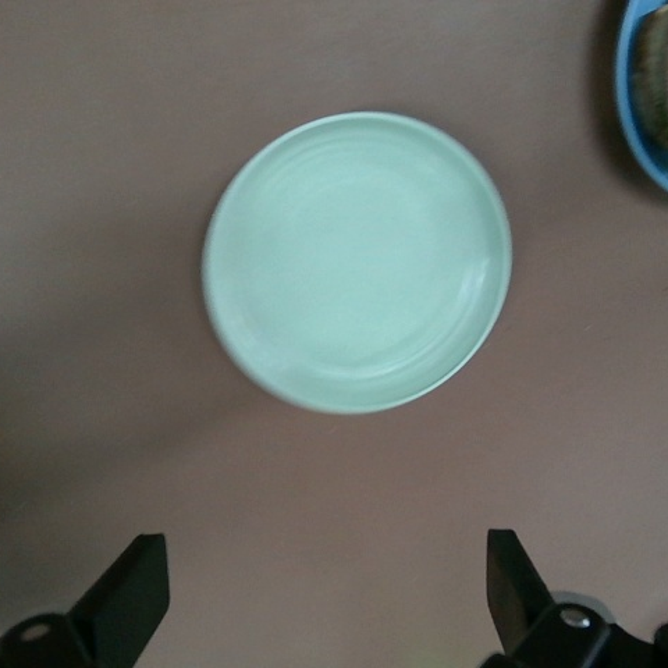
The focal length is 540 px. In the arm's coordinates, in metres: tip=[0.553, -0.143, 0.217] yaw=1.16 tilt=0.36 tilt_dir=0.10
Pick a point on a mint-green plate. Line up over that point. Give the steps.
Mint-green plate: at (358, 251)
Where the gripper would land: (288, 307)
Gap right in the picture ≈ 0.049 m
Gap up in the picture ≈ 0.035 m
Picture right, in the arm's axes = (cos(yaw), sin(yaw)) = (cos(1.16), sin(1.16)) = (0.399, 0.917)
Picture up, in the arm's axes = (-sin(yaw), cos(yaw)) = (-0.917, 0.399)
Move = gap right · picture right + gap up · picture up = 0.049 · (0.399, 0.917) + 0.035 · (-0.917, 0.399) = (-0.013, 0.059) m
Target = tip + move = (0.553, -0.143) + (-0.013, 0.059) = (0.540, -0.084) m
Distance to move = √((-0.013)² + 0.059²) = 0.060 m
Lined up before moving (within 0.02 m)? 0.060 ≥ 0.02, so no
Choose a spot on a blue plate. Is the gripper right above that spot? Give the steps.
Blue plate: at (664, 166)
Where the gripper would land: (288, 307)
Gap right in the picture ≈ 0.259 m
Gap up in the picture ≈ 0.083 m
Picture right, in the arm's axes = (cos(yaw), sin(yaw)) = (cos(1.16), sin(1.16)) = (0.399, 0.917)
Picture up, in the arm's axes = (-sin(yaw), cos(yaw)) = (-0.917, 0.399)
Move = gap right · picture right + gap up · picture up = 0.259 · (0.399, 0.917) + 0.083 · (-0.917, 0.399) = (0.027, 0.271) m
Target = tip + move = (0.553, -0.143) + (0.027, 0.271) = (0.580, 0.128) m
Distance to move = √(0.027² + 0.271²) = 0.272 m
Lined up (within 0.02 m)? 0.272 ≥ 0.02, so no
